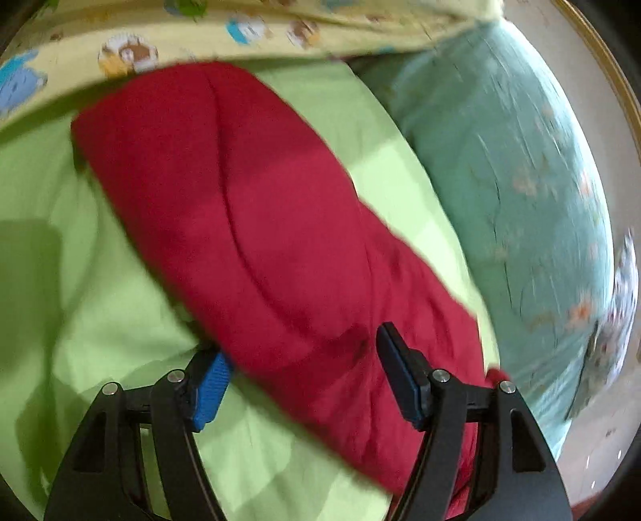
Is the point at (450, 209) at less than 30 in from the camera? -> Yes.
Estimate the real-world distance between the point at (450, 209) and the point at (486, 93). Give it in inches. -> Best guess: 8.4 in.
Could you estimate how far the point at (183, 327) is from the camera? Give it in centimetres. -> 9.0 cm from the camera.
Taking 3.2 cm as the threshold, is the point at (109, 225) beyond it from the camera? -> Yes.
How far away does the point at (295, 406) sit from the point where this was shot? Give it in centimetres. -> The camera is 10.3 cm from the point at (295, 406).
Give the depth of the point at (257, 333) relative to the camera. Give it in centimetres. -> Roughly 9.5 cm.
